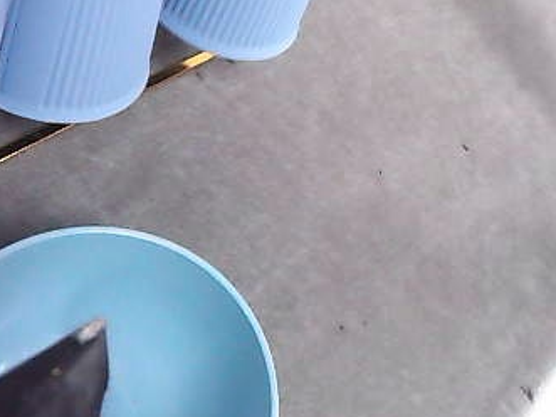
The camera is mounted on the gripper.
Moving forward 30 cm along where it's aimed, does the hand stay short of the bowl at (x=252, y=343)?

No.

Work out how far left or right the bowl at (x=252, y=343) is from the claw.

4.1 cm left.

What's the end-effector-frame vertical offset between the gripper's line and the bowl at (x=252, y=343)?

9.6 cm down.

